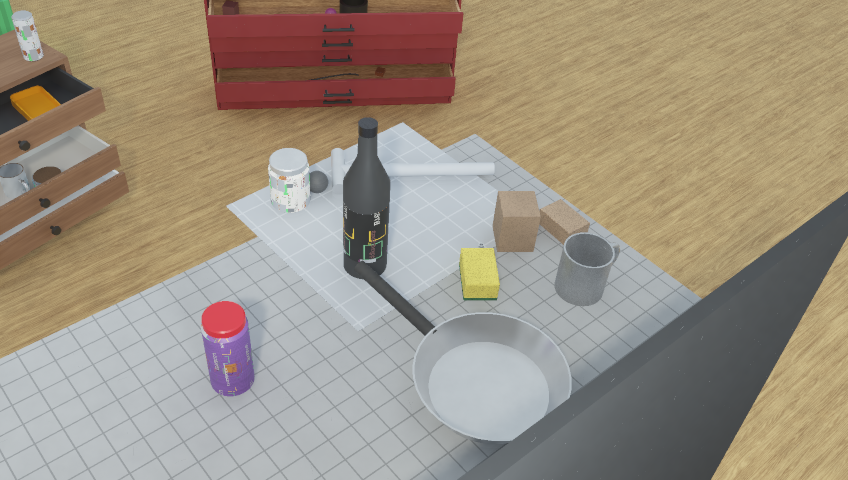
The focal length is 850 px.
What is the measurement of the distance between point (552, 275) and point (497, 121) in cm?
175.6

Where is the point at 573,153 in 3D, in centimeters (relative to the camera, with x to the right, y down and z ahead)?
(54.0, -31.2, 306.0)

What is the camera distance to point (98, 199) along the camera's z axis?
2.499 meters

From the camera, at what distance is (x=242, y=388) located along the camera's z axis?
125.5 centimetres

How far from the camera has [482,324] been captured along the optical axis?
1360mm

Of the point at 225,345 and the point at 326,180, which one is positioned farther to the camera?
the point at 326,180

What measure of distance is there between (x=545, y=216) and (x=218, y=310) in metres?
0.649

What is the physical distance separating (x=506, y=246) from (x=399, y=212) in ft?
0.706

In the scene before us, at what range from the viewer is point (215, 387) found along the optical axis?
1254 millimetres

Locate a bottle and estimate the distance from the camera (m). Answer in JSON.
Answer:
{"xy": [366, 205], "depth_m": 1.339}

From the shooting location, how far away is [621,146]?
10.200ft

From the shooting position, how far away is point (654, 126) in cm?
321.5

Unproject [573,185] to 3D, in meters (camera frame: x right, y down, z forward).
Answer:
(0.517, -0.188, 2.927)

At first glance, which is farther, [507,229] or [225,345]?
[507,229]

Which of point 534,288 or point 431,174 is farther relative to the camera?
point 431,174

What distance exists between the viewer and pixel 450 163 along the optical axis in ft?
5.450

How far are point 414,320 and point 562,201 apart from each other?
1.382ft

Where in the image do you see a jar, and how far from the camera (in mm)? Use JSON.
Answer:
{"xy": [227, 348], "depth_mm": 1182}

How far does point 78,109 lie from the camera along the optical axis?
7.606ft
